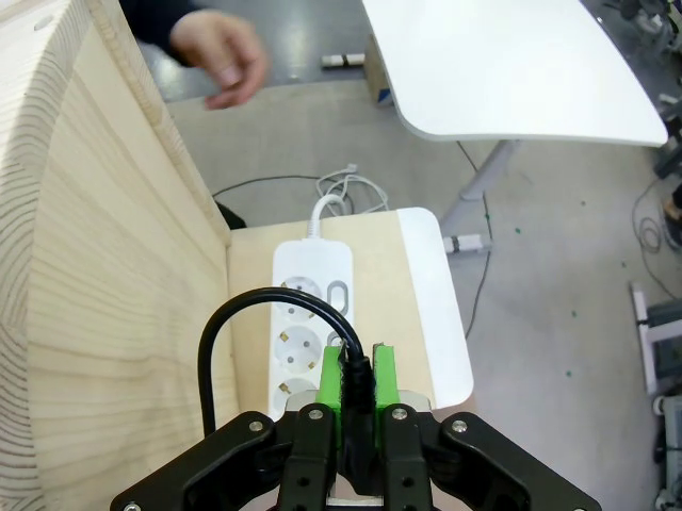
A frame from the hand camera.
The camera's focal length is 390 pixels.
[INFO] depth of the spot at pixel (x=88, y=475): 0.085 m
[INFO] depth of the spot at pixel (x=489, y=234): 1.423 m
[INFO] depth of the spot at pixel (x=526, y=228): 1.446 m
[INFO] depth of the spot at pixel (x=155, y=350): 0.159 m
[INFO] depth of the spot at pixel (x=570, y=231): 1.463 m
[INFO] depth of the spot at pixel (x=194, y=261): 0.244 m
